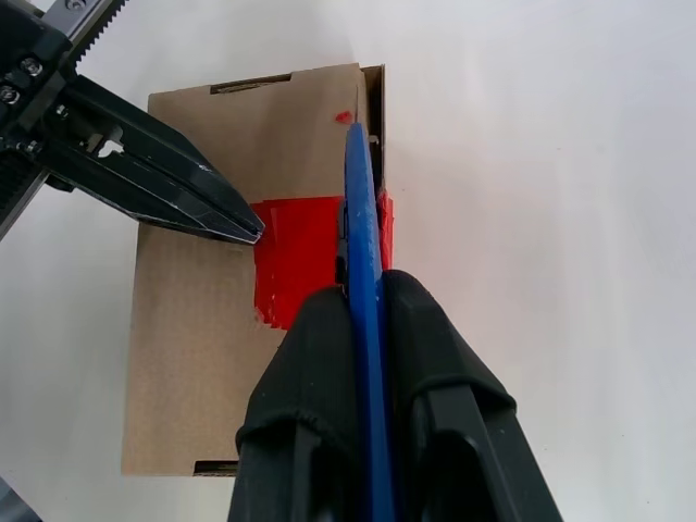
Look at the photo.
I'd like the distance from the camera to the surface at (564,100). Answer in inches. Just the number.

8.3

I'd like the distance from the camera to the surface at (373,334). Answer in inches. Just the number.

2.8

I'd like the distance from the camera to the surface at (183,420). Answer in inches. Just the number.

5.4

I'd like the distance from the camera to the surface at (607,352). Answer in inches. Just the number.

7.2

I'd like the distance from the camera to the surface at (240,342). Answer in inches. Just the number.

5.5

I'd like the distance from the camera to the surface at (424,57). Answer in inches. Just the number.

9.1

